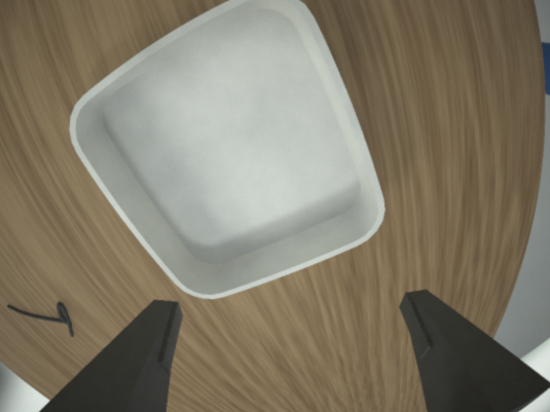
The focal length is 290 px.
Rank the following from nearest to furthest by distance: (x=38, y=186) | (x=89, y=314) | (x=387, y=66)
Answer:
(x=387, y=66), (x=38, y=186), (x=89, y=314)

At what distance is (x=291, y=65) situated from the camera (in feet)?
0.500

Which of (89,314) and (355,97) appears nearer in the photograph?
(355,97)

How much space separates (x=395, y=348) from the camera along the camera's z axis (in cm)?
31.3

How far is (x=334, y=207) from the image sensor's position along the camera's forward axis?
20.1 centimetres

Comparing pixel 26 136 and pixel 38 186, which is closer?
pixel 26 136

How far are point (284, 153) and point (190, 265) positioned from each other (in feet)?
0.352

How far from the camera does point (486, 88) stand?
0.536 feet

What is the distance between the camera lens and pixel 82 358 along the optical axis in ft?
1.014

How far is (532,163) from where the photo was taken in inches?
7.76

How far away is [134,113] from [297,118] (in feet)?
0.339

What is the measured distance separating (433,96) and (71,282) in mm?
356

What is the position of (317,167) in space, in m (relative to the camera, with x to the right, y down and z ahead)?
(0.028, -0.025, 0.185)

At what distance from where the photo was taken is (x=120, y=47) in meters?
0.140

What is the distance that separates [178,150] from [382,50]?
14.5 centimetres

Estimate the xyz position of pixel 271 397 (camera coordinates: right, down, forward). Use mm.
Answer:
(-2, 282, 359)

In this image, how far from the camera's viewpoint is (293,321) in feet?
0.870
